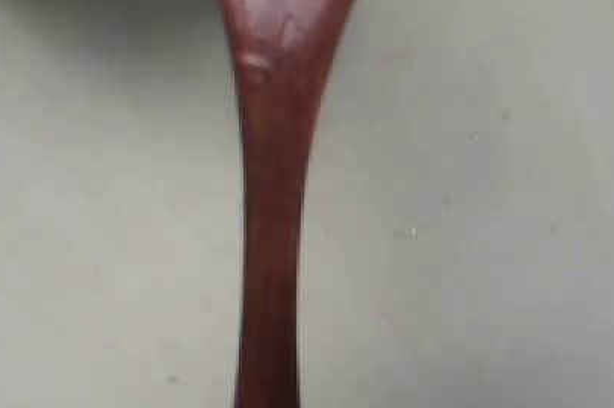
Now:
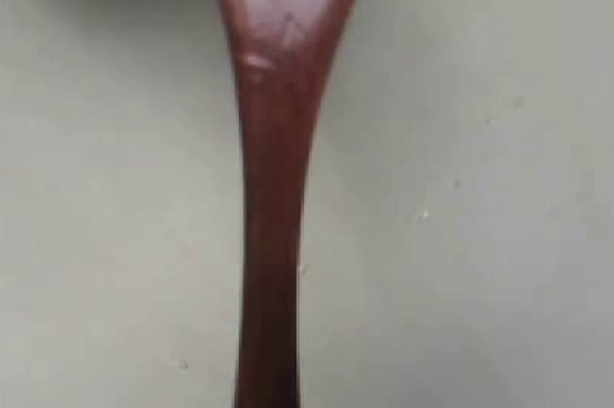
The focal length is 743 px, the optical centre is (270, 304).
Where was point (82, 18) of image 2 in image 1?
[58, 40]
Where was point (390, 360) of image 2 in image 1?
[391, 380]
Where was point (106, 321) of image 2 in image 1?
[94, 336]
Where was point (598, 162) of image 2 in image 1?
[602, 180]
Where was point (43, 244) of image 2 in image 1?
[27, 259]
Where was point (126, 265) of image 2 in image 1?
[111, 280]
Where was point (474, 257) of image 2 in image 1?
[474, 276]
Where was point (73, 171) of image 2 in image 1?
[55, 188]
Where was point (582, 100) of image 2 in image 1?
[582, 116]
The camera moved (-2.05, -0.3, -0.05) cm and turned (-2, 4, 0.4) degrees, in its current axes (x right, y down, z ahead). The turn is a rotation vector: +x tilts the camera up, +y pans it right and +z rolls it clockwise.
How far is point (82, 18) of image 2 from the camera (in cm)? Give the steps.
Same point in image 1: (58, 40)
Lens distortion: small
With the camera's turn undone = (58, 40) rotated by (2, -4, -0.4) degrees = (-5, 6)
Parallax in x = -5 - 82 = -87 px
Pixels from centre = -5 - 270 = -275 px
Depth = (focal length * move right - pixels from centre * move ahead) / parallax = (743 * (-2.05) - (-275) * (-0.05)) / (-87) = (-1523.15 - 13.75) / (-87) = -1536.9 / (-87) = 17.7 cm
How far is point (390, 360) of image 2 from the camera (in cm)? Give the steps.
Same point in image 1: (391, 380)
Lens distortion: small
With the camera's turn undone = (391, 380) rotated by (2, -4, -0.4) degrees = (338, 353)
Parallax in x = 338 - 390 = -52 px
Pixels from centre = 338 - 270 = 68 px
Depth = (focal length * move right - pixels from centre * move ahead) / parallax = (743 * (-2.05) - 68 * (-0.05)) / (-52) = (-1523.15 - (-3.4)) / (-52) = -1519.75 / (-52) = 29.2 cm
